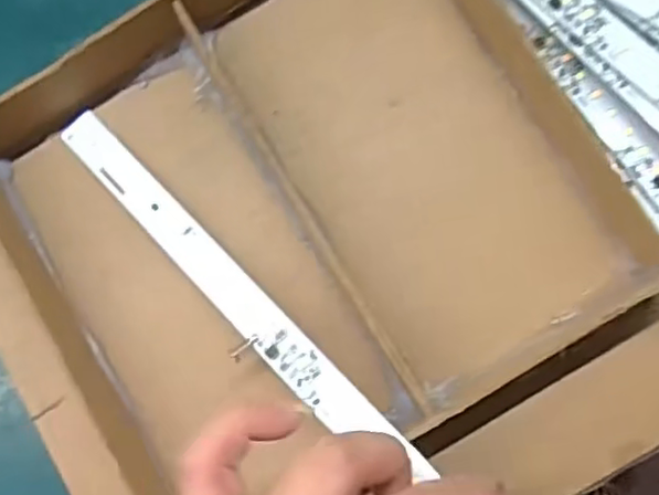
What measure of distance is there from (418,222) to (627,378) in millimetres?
105

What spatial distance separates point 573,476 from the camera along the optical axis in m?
0.282

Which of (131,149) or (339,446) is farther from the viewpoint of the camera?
(131,149)

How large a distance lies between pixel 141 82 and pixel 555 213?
0.188m

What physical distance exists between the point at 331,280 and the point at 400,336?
0.037m

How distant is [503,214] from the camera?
0.302 m

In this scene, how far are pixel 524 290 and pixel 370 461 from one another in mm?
125

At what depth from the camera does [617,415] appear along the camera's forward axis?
11.31 inches

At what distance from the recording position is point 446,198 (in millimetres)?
306

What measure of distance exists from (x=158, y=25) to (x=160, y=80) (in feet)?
0.086

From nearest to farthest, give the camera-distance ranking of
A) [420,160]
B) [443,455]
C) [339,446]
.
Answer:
[339,446] < [443,455] < [420,160]

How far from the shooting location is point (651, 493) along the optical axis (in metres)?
0.727

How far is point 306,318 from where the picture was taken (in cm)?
29.2

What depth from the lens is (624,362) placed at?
290 millimetres

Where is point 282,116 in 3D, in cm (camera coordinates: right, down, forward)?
(-2.1, -5.6, 31.7)

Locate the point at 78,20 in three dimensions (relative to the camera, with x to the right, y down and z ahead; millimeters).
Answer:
(-117, -104, 335)

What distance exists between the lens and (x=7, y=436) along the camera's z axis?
11.86 inches

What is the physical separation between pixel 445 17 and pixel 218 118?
106mm

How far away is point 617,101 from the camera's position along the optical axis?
0.294 m

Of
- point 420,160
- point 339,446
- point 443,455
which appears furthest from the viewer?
point 420,160

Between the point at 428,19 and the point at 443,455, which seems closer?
the point at 443,455

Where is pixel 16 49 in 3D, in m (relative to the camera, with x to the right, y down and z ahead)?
(-0.147, -0.091, 0.334)

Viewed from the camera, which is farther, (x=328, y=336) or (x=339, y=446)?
(x=328, y=336)
